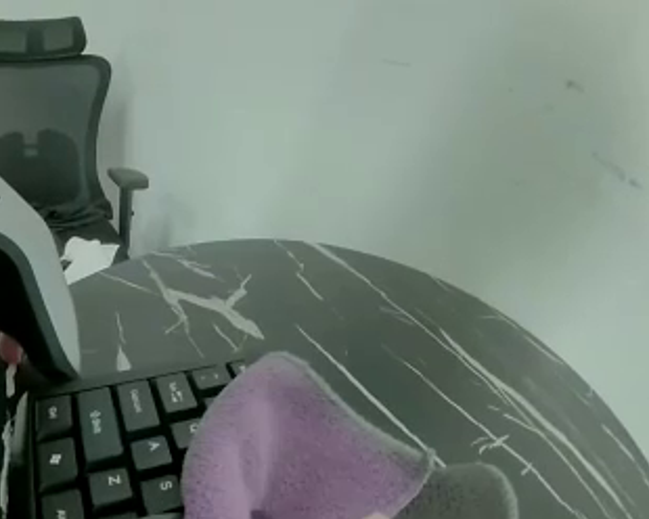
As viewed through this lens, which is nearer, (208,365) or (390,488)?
(390,488)

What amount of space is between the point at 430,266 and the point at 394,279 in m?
0.166

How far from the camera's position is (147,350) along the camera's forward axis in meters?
0.169

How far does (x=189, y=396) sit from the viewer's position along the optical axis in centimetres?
12.8

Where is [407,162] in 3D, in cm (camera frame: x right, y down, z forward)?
(14.6, -17.1, 59.6)

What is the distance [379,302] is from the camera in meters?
0.357

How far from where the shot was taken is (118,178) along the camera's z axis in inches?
29.55

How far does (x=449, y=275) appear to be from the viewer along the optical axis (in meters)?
0.560

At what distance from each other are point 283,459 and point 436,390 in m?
0.186

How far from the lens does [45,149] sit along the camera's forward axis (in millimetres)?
822

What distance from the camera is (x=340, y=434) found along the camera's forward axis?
0.393ft

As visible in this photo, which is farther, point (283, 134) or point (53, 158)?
point (53, 158)

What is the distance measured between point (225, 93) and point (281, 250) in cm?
62.7

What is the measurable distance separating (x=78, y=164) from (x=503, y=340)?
1245 mm

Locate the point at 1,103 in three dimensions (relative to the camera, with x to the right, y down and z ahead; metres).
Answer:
(-0.948, -0.612, 0.694)

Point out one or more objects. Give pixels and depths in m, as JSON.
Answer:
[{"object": "purple cloth", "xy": [281, 457], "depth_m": 0.107}]

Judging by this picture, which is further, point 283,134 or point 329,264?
point 283,134

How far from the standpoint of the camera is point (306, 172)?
70.1cm
